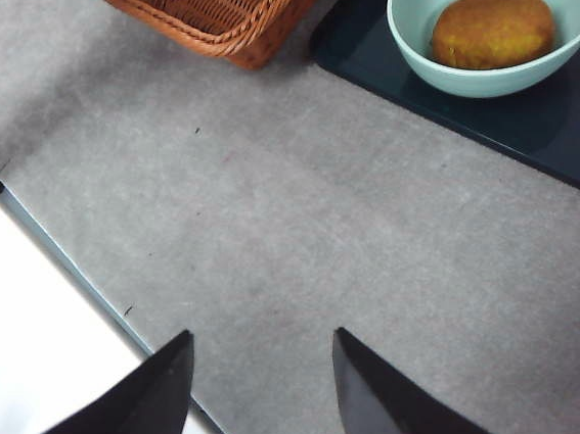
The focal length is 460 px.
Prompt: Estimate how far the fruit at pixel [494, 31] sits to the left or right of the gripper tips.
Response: Probably 138 mm to the right.

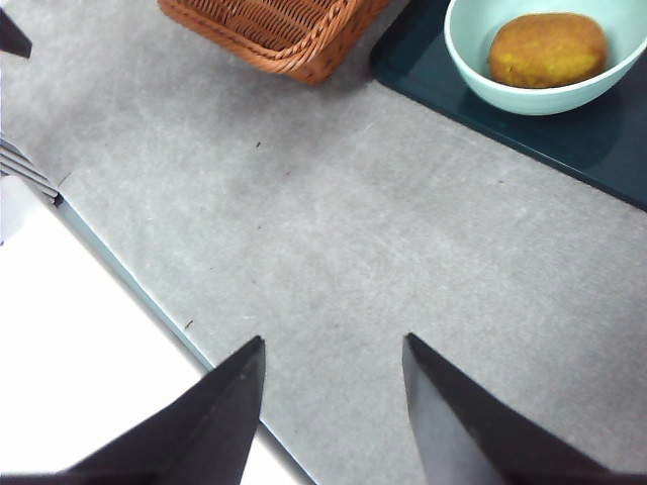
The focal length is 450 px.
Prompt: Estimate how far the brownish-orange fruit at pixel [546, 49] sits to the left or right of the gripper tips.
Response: Probably 131 mm to the right.

